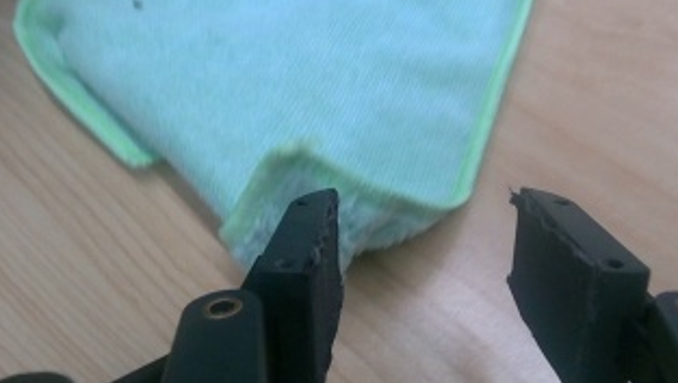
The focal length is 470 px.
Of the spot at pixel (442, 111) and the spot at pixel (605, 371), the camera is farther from the spot at pixel (442, 111).
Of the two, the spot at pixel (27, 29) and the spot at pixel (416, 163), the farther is the spot at pixel (27, 29).
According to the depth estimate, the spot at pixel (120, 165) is 20.9 cm from the camera.
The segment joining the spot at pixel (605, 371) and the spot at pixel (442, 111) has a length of 13.8 cm.
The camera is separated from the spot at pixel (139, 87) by 21.7 cm.
